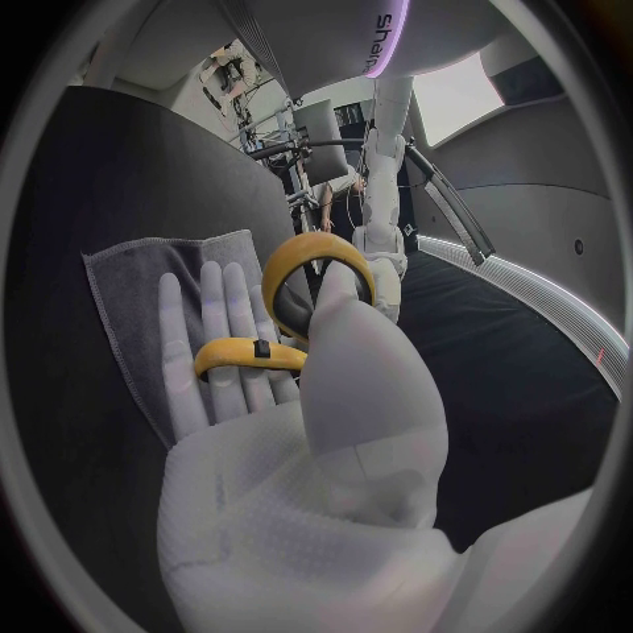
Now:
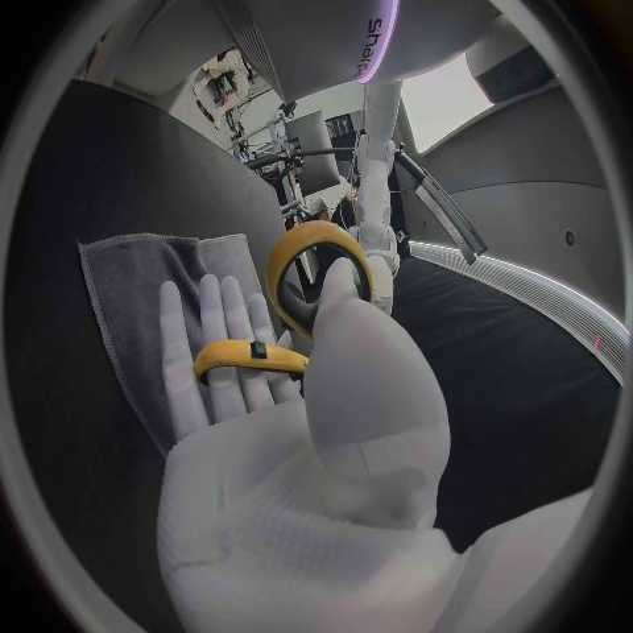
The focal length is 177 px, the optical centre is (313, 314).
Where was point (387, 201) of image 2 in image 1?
[395, 200]
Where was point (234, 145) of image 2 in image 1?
[241, 133]
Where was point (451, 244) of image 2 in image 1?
[459, 242]
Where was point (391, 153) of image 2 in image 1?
[400, 150]
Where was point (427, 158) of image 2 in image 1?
[438, 152]
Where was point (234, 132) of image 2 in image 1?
[241, 119]
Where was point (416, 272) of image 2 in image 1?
[422, 267]
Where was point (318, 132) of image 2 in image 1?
[327, 121]
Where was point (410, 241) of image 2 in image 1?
[418, 236]
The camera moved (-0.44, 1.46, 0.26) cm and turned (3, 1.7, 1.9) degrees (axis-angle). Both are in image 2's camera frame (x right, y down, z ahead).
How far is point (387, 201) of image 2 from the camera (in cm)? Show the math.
Same point in image 1: (395, 200)
Lens distortion: too large to triangulate
Depth by eye ≈ 38.9 cm
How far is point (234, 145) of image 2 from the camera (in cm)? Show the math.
Same point in image 1: (241, 133)
Lens distortion: too large to triangulate
Depth by eye ≈ 113.5 cm
